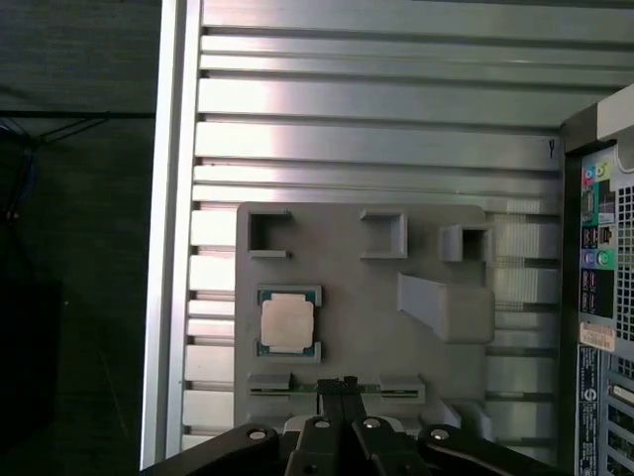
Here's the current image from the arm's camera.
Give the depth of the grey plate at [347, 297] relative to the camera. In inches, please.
The depth of the grey plate at [347, 297] is 13.4 inches.
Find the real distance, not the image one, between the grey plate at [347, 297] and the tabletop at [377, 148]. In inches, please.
The distance from the grey plate at [347, 297] to the tabletop at [377, 148] is 5.3 inches.
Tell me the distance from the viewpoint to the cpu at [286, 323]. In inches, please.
Judging by eye, the cpu at [286, 323] is 12.9 inches from the camera.
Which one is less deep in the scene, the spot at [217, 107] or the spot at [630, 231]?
Comparing the spot at [217, 107] with the spot at [630, 231], the nearer to the camera is the spot at [630, 231].
